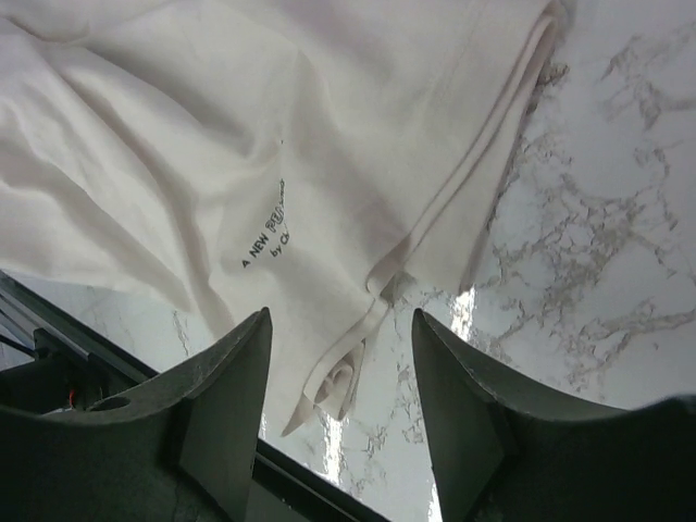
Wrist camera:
[INFO] depth at the cream cloth near <219, 158>: 10.6 inches
[INFO] sideways move to the cream cloth near <219, 158>: Left by 3.0 inches
